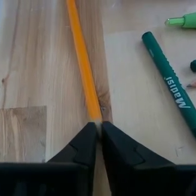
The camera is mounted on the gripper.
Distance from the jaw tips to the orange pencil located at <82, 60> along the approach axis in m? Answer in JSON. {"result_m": 0.035}
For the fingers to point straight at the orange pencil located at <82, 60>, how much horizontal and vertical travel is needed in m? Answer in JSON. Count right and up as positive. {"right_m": -0.011, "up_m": 0.038}
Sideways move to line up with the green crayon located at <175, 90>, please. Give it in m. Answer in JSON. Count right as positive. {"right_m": 0.047}
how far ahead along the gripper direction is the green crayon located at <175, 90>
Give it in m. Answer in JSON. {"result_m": 0.010}
